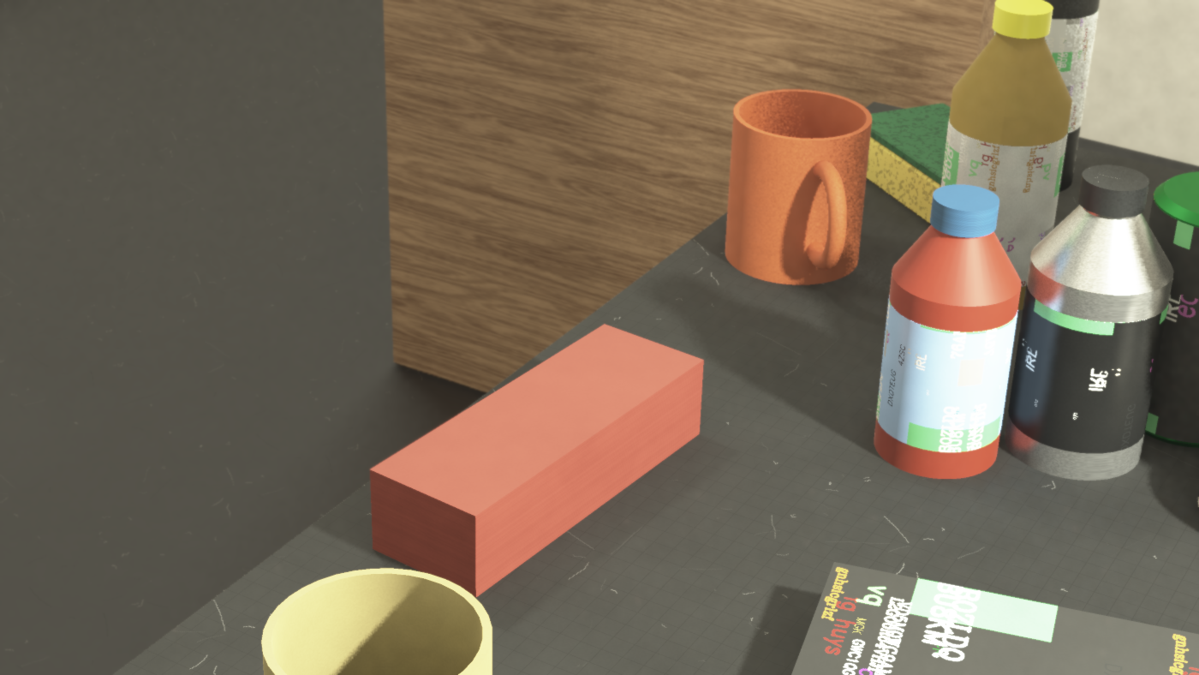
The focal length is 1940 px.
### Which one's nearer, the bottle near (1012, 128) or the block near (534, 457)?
block

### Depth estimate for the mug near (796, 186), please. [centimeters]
107.1

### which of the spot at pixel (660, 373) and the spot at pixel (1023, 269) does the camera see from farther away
spot at pixel (1023, 269)

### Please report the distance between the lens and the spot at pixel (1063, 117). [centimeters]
103.2

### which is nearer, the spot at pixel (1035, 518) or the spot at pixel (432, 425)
spot at pixel (1035, 518)

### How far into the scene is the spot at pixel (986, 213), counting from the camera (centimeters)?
87.4

